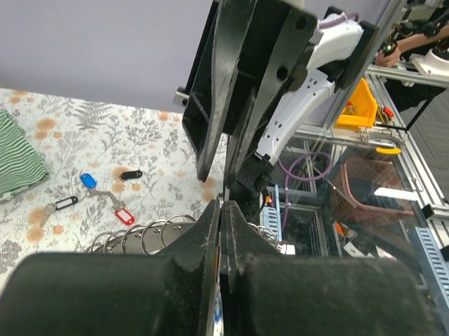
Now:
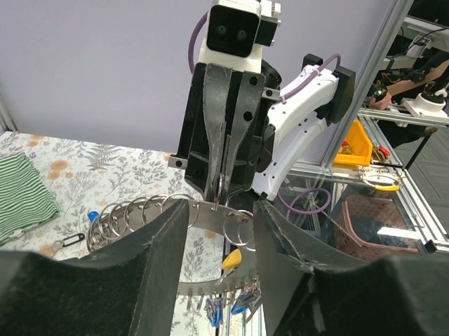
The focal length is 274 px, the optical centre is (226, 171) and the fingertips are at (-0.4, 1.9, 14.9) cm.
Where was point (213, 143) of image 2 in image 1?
[218, 101]
